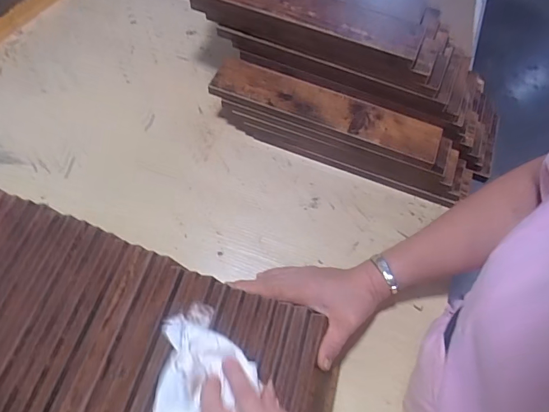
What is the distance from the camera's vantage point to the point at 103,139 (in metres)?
0.60

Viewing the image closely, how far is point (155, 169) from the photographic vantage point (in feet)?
1.91

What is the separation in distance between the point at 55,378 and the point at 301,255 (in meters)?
0.30

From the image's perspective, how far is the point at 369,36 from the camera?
1.583ft

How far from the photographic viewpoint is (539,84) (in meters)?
2.12

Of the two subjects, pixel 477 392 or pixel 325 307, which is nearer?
pixel 477 392

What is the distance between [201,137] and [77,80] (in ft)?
0.77

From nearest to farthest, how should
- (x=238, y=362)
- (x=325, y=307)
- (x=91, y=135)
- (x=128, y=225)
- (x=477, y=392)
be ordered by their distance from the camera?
(x=477, y=392) < (x=238, y=362) < (x=325, y=307) < (x=128, y=225) < (x=91, y=135)

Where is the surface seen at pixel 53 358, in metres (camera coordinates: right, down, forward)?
(-0.216, 0.149, 0.404)

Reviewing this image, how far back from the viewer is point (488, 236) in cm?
43.8

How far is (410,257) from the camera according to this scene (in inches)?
18.15

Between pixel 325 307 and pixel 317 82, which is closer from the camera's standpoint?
pixel 325 307

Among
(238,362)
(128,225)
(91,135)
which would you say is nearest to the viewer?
(238,362)

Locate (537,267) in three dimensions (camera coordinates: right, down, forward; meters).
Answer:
(0.173, 0.040, 0.272)

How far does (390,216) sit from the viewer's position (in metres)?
0.57

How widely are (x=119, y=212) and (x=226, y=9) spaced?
11.75 inches

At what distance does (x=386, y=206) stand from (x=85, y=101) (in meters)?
0.48

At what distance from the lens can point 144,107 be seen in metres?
0.64

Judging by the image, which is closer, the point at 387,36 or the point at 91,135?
the point at 387,36

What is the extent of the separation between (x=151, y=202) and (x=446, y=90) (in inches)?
15.95

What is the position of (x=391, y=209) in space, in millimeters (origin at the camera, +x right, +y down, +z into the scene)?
(163, 5, 576)

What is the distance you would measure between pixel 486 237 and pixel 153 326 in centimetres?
36.1

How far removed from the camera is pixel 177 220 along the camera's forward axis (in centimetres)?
54.6
